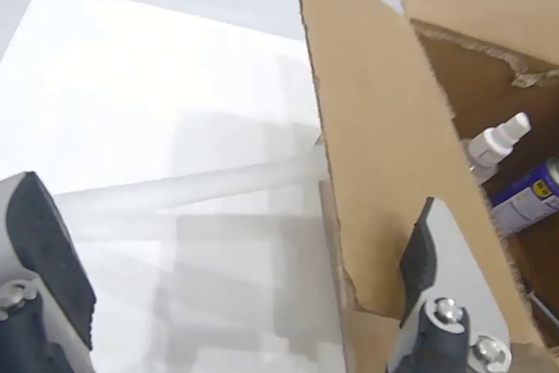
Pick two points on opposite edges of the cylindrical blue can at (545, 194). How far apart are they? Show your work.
True size ≈ 4.3 cm
Endpoints: (531, 171), (556, 211)
Size in pixels = √((556 - 531)² + (211 - 171)²) = 47 px
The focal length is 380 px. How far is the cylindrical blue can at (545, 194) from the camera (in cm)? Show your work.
Depth = focal length × true size / size in pixels = 380 × 4.3 / 47 = 34.8 cm
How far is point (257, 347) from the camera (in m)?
0.284
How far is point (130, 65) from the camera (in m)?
0.403
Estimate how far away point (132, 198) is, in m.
0.316
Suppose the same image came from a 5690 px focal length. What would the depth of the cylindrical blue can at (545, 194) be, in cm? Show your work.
Depth = focal length × true size / size in pixels = 5690 × 4.3 / 47 = 520.6 cm
